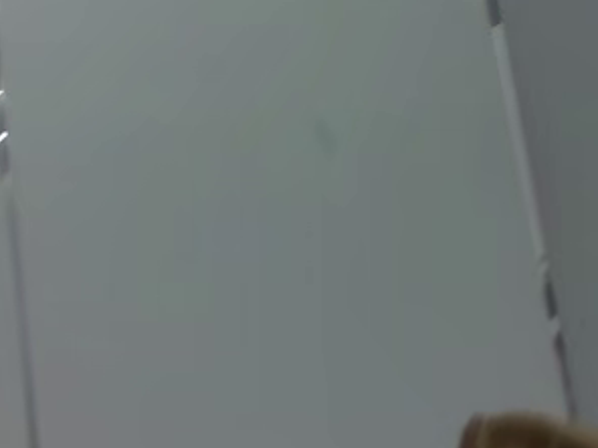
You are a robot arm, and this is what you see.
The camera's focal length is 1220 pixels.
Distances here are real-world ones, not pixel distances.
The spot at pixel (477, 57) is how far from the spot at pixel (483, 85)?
about 2.4cm
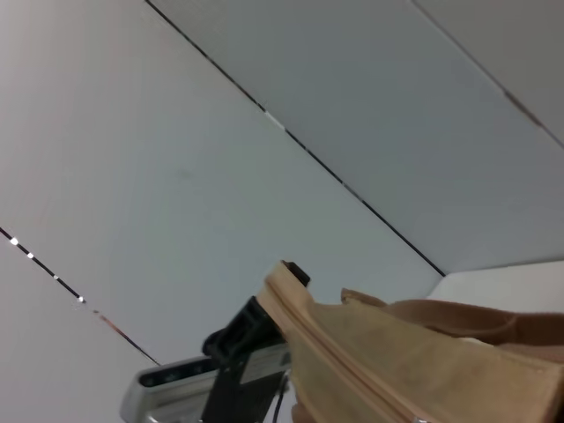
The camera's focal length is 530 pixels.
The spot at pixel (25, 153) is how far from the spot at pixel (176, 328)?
about 33.8cm
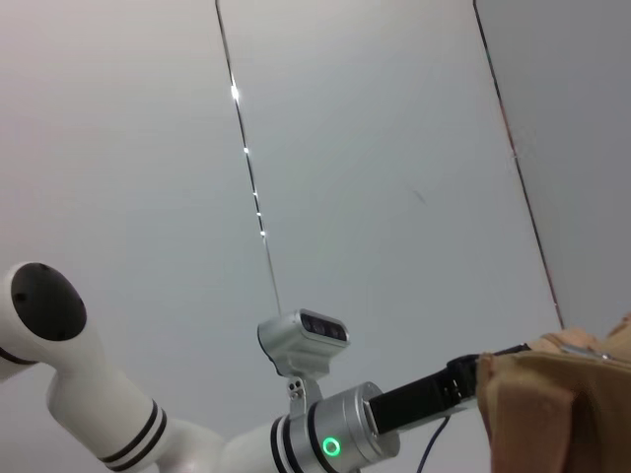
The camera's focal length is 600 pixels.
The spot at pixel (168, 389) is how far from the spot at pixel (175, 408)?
about 2.6cm
